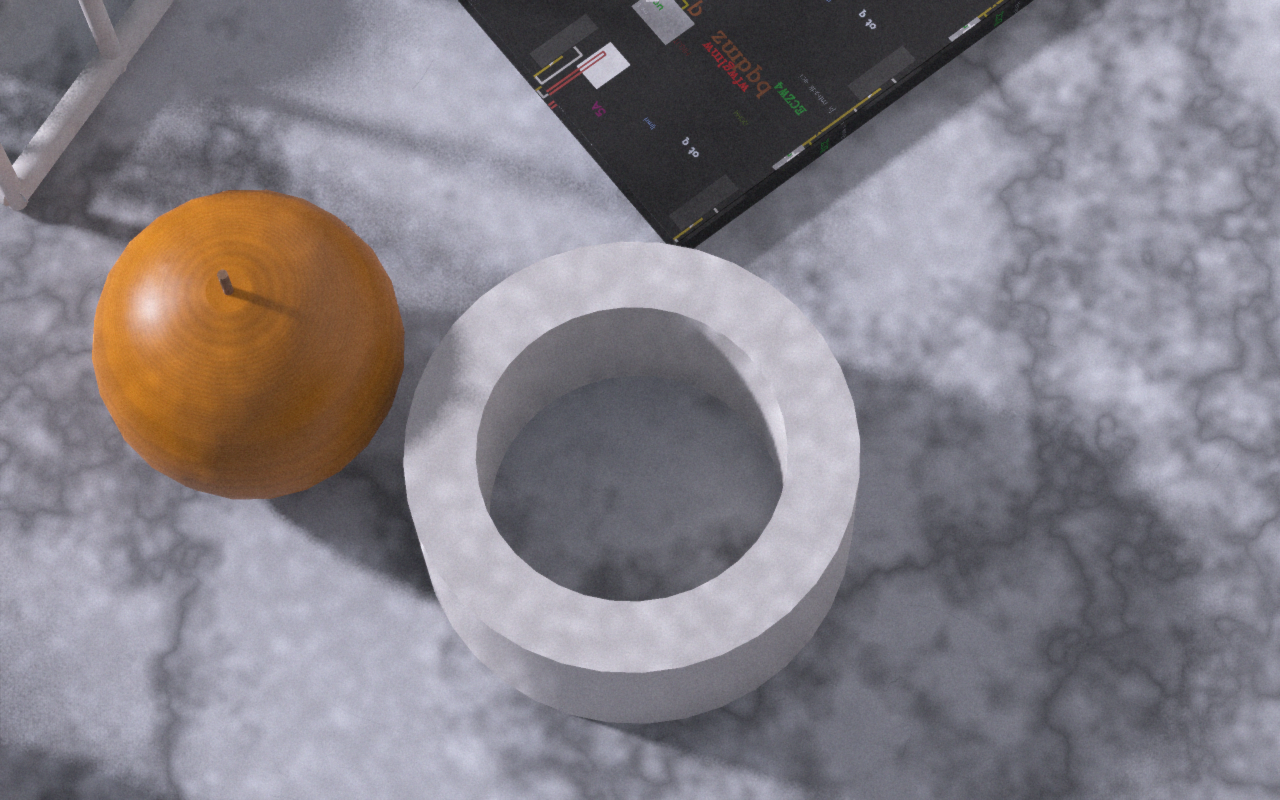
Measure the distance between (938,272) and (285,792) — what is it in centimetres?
21.8

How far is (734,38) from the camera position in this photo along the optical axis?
86.1 cm

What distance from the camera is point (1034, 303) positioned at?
2.763 feet

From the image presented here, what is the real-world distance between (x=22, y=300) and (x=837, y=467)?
22.8 centimetres

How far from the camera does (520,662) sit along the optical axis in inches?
30.67

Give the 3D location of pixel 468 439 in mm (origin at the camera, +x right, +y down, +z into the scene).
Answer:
(-42, 10, 782)

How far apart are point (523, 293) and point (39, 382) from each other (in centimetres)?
13.9

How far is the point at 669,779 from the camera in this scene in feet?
2.626

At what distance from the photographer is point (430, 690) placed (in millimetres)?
810

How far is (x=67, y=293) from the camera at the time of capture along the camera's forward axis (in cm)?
85.0

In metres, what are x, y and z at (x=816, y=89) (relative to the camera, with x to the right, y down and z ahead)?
(0.047, -0.083, 0.855)

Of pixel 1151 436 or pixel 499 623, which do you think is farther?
pixel 1151 436

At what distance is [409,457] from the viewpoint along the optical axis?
78.1 cm

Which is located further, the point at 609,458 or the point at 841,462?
the point at 609,458

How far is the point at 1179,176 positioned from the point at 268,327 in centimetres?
25.1

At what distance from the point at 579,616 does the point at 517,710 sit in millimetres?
52

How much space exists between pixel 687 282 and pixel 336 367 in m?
0.090

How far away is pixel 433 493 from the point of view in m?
0.777

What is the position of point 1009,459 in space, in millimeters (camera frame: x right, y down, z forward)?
(95, 15, 827)

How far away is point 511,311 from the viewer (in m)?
0.793
